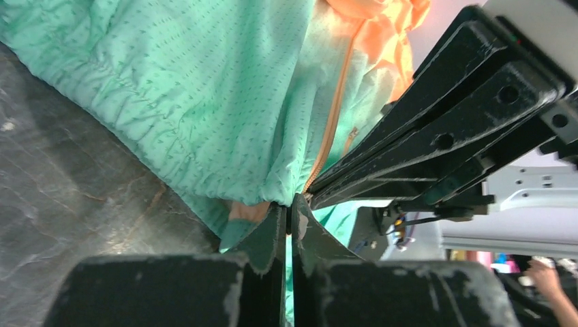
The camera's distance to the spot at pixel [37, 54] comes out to 145 mm.
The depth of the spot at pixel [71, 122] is 159 mm.
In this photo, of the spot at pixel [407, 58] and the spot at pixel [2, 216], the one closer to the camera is the spot at pixel [2, 216].
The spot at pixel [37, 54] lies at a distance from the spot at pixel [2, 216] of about 80 mm.
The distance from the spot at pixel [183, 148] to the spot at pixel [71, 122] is 60 mm.
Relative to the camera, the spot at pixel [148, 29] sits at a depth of 170 mm.
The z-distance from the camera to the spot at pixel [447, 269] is 33 mm.
